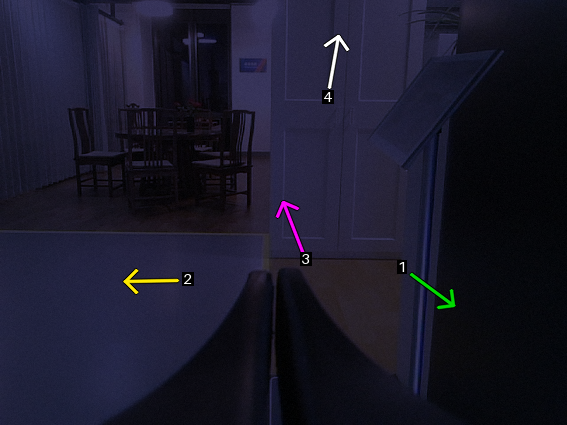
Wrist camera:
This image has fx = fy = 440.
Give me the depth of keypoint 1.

1.11 metres

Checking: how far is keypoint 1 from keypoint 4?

2.10 metres

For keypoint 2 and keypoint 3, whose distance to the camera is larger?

keypoint 3

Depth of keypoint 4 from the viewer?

2.77 metres

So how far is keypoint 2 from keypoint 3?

1.12 metres

